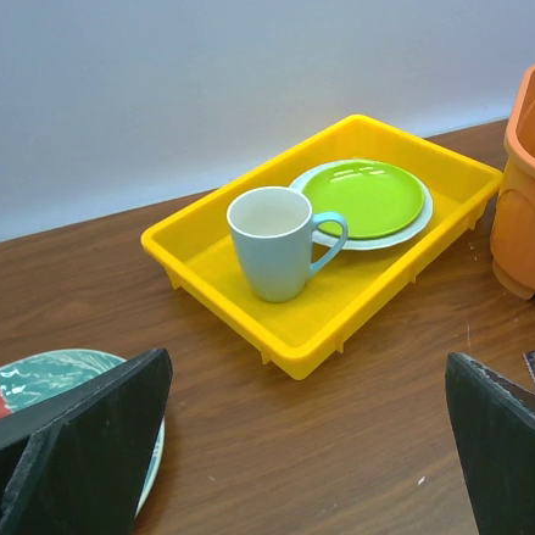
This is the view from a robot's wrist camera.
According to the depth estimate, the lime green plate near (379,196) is 0.58m from the camera.
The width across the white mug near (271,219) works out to 0.11m.
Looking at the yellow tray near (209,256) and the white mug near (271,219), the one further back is the yellow tray.
